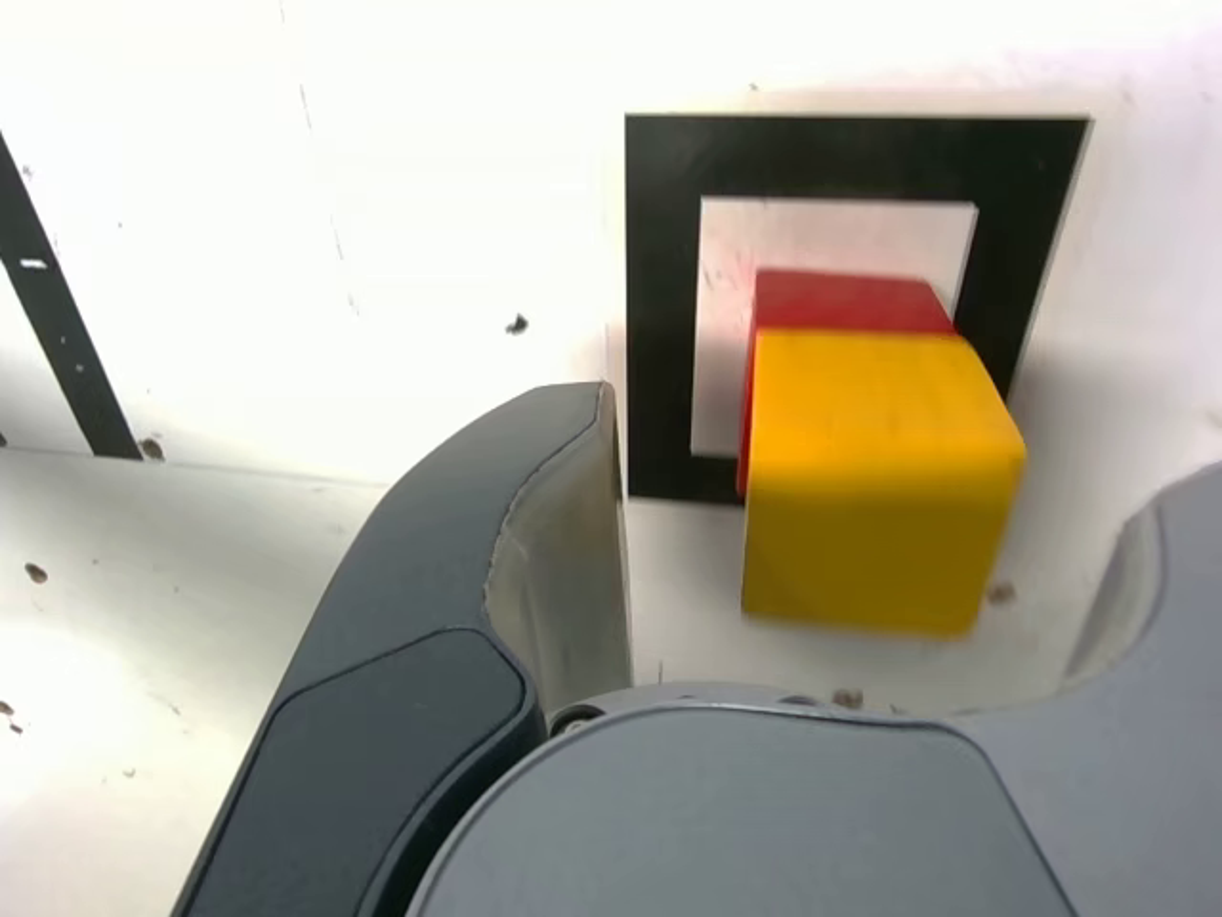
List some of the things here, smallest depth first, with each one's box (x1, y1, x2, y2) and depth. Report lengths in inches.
yellow cube: [743, 331, 1025, 636]; 4.5 in
red cube: [737, 269, 955, 497]; 6.4 in

